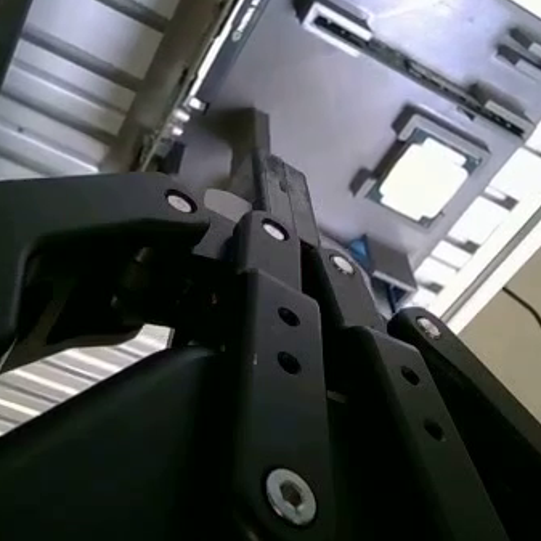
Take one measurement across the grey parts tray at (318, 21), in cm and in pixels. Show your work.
True span ≈ 21.4 cm
Edges: (178, 4), (510, 155)
Span in pixels = √((510 - 178)² + (155 - 4)²) = 365 px
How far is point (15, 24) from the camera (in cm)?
33.2
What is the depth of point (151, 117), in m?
0.370
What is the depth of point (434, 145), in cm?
36.5
